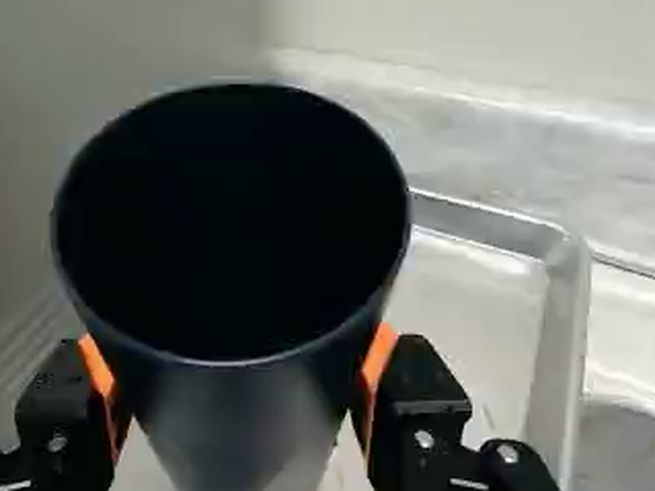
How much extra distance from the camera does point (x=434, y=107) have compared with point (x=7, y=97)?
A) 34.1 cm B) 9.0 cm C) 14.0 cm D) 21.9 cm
D)
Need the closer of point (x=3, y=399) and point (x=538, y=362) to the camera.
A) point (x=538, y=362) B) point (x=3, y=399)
B)
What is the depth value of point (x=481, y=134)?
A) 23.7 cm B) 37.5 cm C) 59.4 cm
B)
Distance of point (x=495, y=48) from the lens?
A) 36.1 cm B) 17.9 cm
A)
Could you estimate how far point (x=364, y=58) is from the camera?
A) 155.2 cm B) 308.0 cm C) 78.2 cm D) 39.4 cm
D)
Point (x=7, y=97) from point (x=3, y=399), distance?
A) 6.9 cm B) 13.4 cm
B)
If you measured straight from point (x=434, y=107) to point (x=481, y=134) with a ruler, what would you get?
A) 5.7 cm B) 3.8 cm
B)
